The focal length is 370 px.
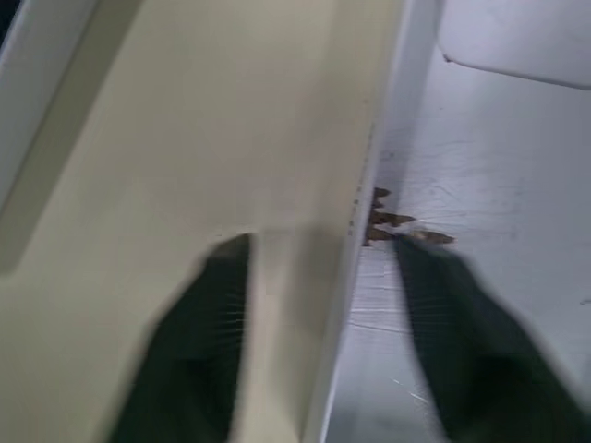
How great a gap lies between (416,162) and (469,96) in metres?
0.034

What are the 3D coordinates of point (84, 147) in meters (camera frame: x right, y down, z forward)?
(-0.075, -0.027, 0.131)

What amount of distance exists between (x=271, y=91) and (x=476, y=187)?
0.275ft

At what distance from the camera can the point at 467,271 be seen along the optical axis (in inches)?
3.02

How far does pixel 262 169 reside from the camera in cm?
12.9

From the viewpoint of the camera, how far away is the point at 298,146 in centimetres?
13.0

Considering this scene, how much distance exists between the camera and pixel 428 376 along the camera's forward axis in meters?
0.078

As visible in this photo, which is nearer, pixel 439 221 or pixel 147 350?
pixel 147 350

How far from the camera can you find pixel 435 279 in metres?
0.078

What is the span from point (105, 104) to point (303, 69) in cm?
7.4

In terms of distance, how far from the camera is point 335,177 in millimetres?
126

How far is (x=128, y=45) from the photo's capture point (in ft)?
0.446

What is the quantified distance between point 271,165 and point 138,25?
75 mm

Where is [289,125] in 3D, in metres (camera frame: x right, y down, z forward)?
(0.000, -0.035, 0.132)

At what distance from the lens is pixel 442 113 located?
0.451 feet

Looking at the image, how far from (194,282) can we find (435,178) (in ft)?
0.320

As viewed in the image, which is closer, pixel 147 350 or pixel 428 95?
pixel 147 350

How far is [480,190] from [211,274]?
0.349 ft

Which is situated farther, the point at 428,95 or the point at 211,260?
the point at 428,95

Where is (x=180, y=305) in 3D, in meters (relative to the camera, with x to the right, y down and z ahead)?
(-0.022, 0.017, 0.074)

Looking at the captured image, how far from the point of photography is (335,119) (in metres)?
0.130
